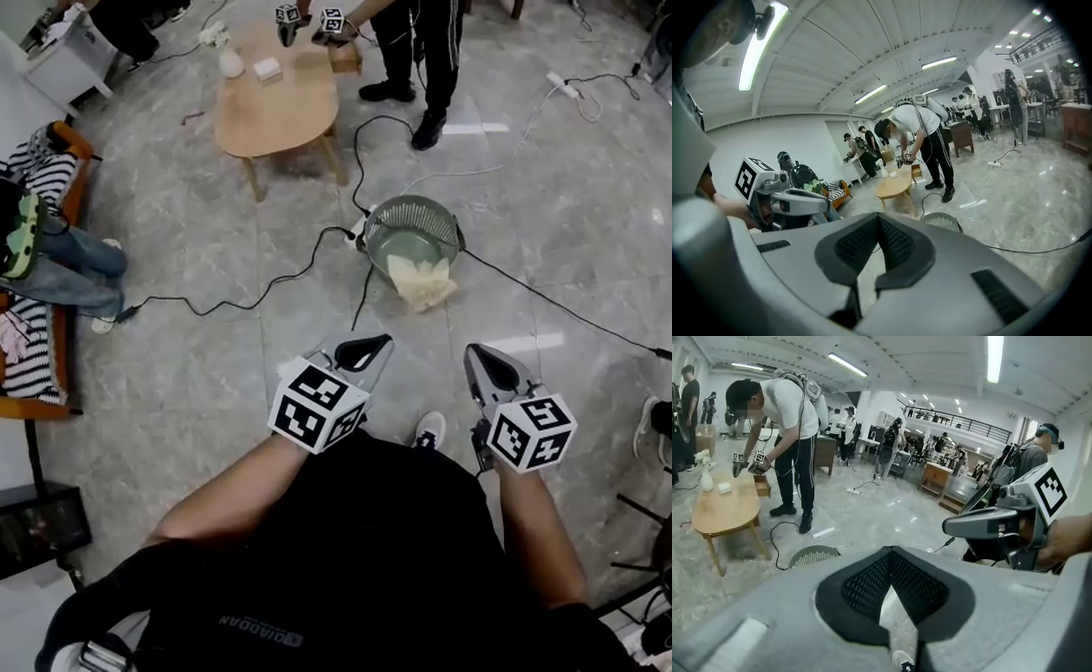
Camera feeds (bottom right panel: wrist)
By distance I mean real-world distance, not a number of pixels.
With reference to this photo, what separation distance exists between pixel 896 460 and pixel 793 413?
307.1cm

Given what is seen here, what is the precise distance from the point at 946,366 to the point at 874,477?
3.008 meters

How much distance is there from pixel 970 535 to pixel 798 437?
1224 mm

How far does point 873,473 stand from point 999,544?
3397mm

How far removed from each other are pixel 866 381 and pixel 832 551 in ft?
17.148

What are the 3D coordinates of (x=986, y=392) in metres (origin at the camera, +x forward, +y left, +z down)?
(1.771, -2.374, -2.476)

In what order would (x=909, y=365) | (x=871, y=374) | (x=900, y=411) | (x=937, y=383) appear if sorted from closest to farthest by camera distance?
1. (x=909, y=365)
2. (x=937, y=383)
3. (x=871, y=374)
4. (x=900, y=411)

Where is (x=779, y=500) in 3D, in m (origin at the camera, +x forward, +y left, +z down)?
(1.515, 1.335, -0.005)

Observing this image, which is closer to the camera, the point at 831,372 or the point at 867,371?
the point at 867,371

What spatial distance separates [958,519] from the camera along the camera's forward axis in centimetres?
17.1

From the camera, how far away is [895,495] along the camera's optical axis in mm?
2597

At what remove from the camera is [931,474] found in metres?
3.018

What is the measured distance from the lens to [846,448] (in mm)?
3443

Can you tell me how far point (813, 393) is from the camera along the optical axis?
32.17 inches

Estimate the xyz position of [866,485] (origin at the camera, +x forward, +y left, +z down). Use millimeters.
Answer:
(2630, 328, -364)

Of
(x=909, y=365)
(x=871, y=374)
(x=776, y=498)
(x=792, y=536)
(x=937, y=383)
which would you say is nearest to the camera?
(x=792, y=536)

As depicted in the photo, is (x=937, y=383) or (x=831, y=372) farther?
(x=831, y=372)

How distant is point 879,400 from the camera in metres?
3.899

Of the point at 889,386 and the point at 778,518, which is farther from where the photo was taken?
the point at 889,386

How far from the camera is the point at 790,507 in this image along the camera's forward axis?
1364mm

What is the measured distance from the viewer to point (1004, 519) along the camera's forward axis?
0.437ft

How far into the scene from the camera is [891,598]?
0.938m

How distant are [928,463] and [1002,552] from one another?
10.364 ft
